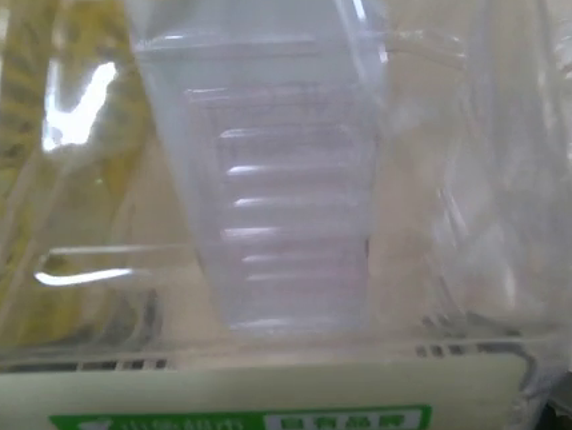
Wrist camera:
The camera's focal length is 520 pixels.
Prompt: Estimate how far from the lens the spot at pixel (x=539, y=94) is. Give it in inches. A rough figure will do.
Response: 9 inches

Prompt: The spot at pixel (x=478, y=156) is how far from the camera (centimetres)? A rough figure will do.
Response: 24 centimetres

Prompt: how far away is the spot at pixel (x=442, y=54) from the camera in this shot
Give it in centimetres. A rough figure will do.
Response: 26 centimetres

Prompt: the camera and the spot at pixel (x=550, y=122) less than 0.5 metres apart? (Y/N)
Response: Y

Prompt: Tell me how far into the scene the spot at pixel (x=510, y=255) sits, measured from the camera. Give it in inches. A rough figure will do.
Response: 9 inches

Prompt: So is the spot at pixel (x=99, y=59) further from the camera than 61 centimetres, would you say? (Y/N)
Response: N

